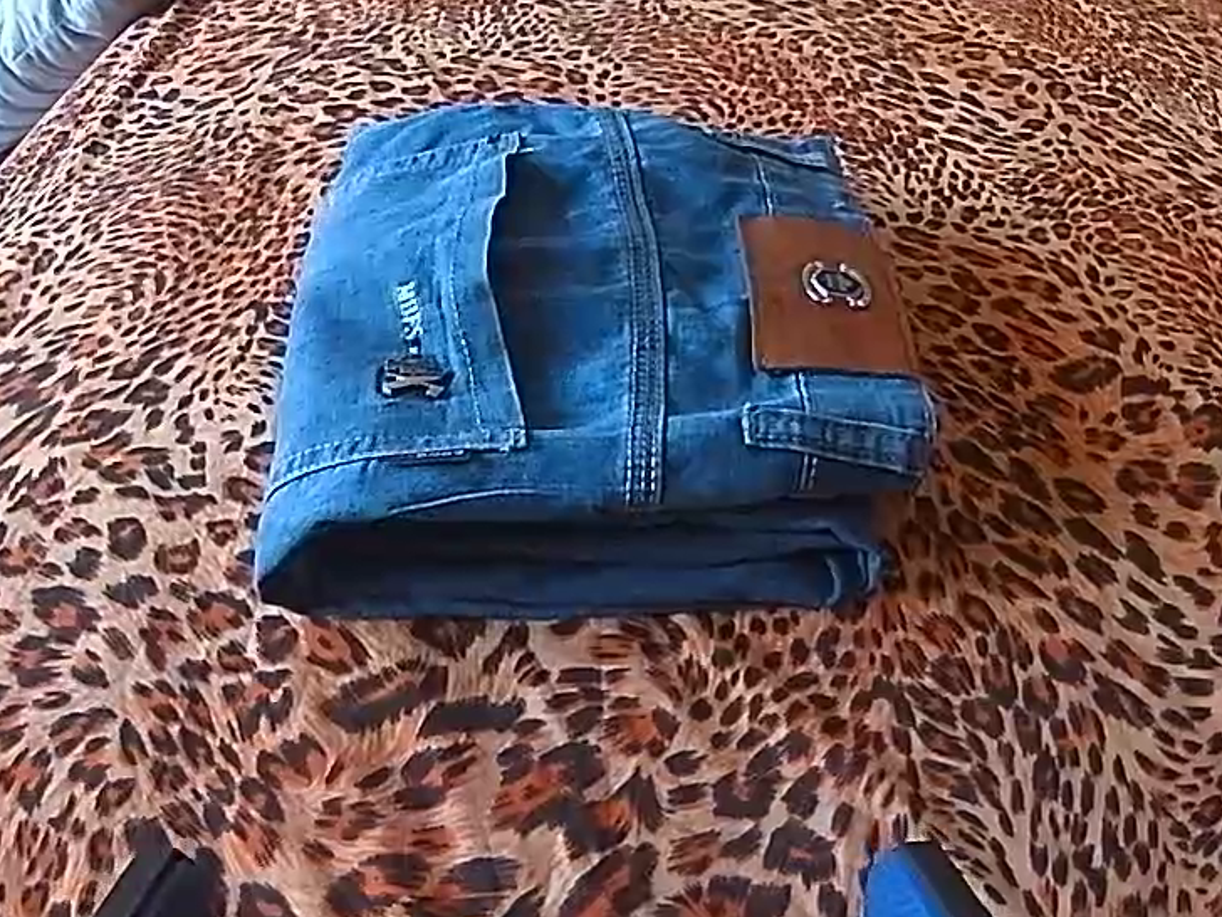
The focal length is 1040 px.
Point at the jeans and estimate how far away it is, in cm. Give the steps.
Pixel: (608, 360)
Edge pixels: (282, 357), (915, 368)
Size in the image = sqrt((915 - 282)^2 + (368 - 357)^2) = 633 px
Real size ≈ 22.1 cm
Distance from the camera = focal length * real size / size in the image = 1040 * 22.1 / 633 = 36.3 cm
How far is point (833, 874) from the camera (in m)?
0.282
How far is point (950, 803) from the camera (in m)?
0.292
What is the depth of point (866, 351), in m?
0.327
